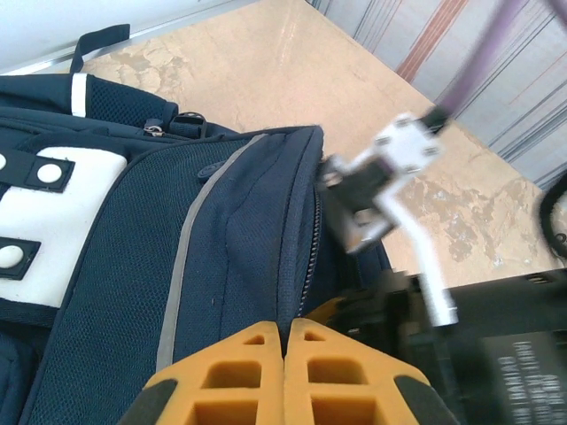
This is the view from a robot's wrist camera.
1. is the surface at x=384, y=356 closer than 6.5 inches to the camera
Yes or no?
Yes.
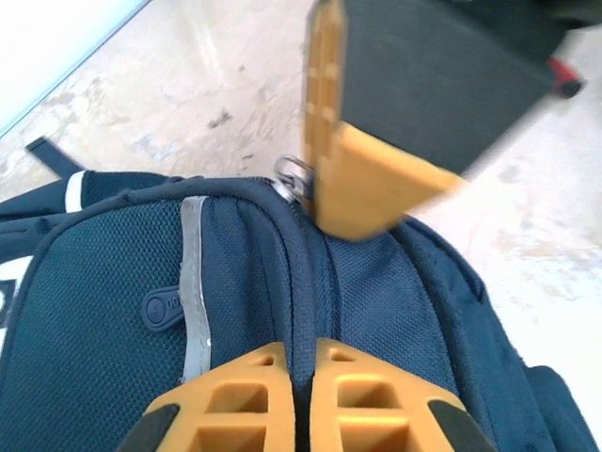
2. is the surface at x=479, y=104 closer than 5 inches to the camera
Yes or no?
Yes.
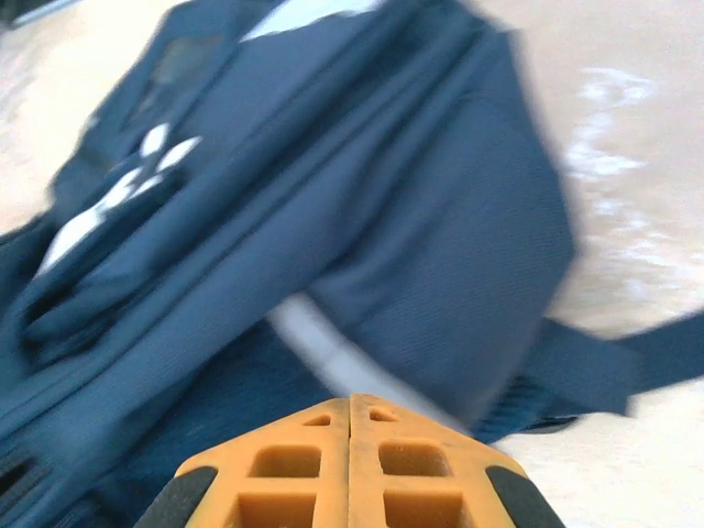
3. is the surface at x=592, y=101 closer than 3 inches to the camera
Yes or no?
No.
